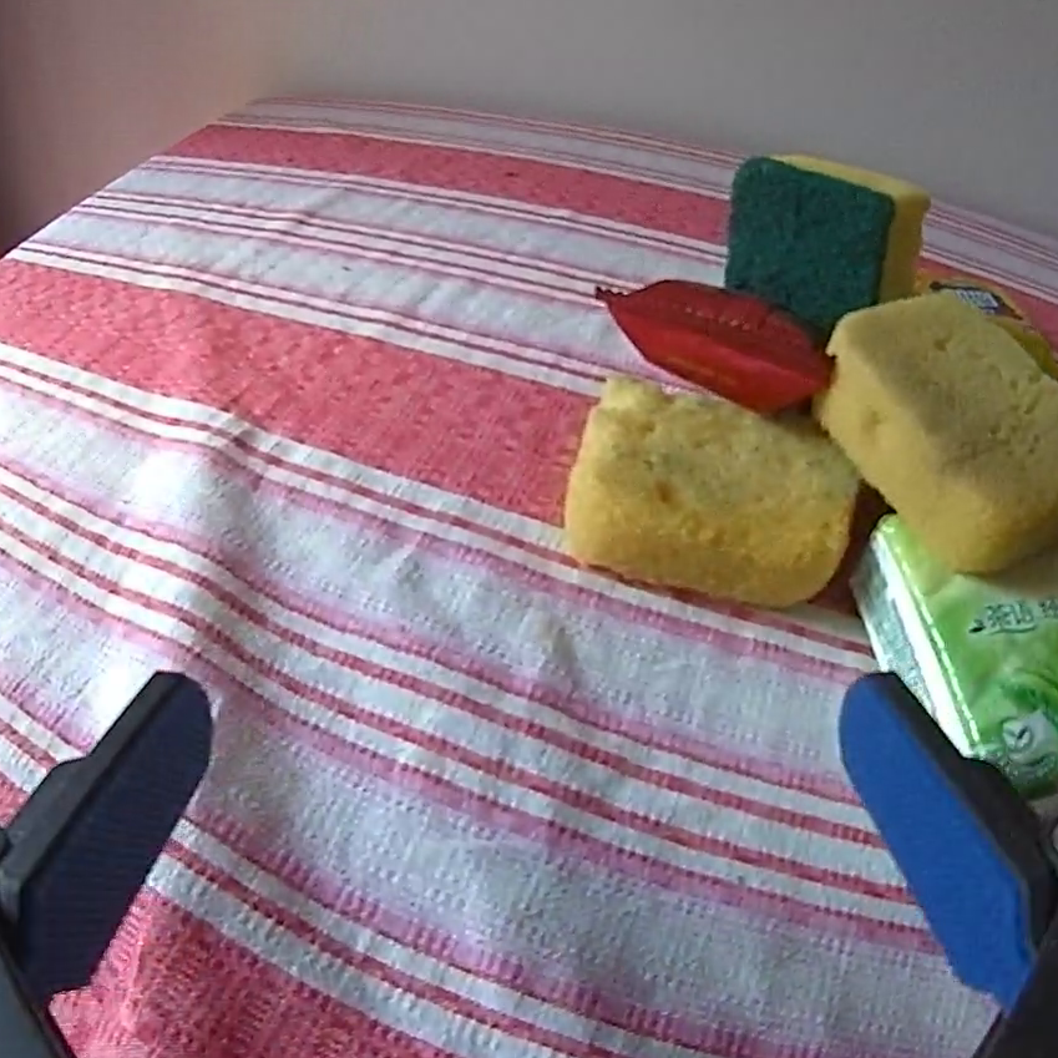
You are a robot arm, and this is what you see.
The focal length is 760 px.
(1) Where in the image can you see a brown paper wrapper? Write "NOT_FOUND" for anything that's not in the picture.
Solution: NOT_FOUND
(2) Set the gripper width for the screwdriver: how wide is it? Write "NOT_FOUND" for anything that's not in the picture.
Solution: NOT_FOUND
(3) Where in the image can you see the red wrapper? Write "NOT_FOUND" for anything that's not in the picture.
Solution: [720, 347]
